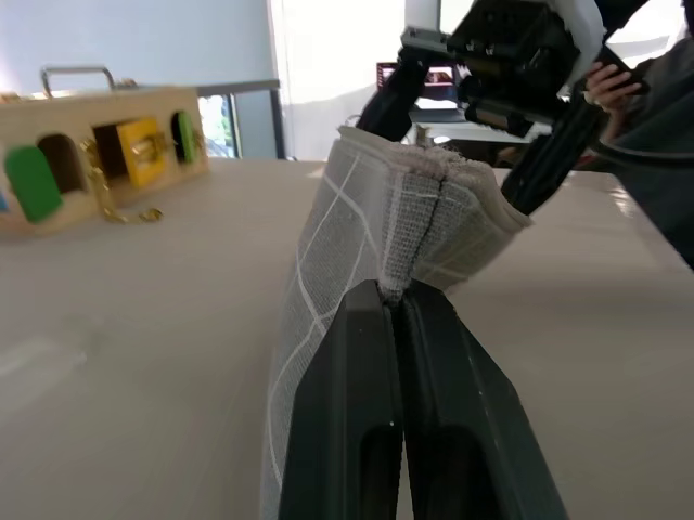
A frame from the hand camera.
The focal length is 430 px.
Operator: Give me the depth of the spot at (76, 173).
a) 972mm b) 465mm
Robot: b
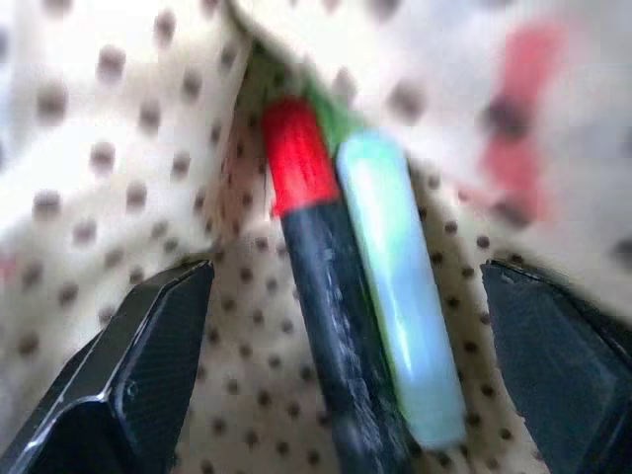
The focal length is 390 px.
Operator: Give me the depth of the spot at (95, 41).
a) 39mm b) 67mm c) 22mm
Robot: b
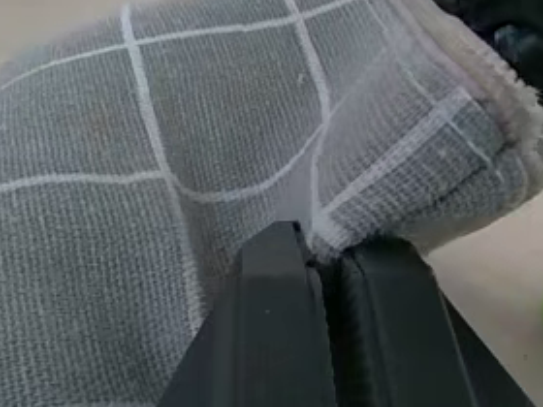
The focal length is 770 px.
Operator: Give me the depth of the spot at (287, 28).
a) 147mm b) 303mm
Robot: a
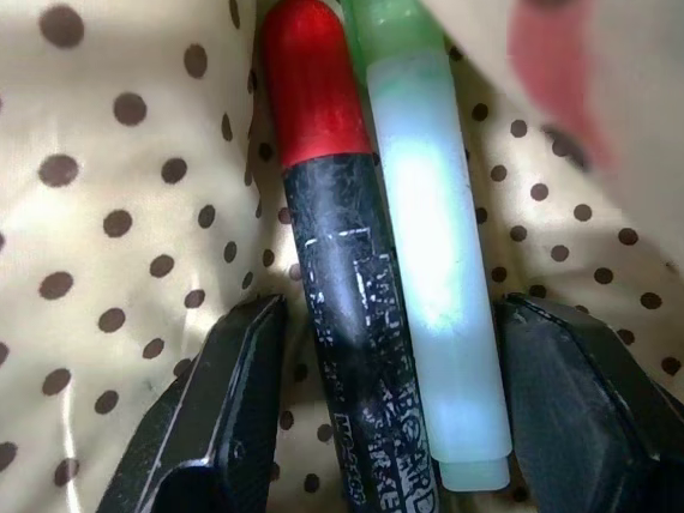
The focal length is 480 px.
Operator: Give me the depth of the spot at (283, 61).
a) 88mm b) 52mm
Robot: a
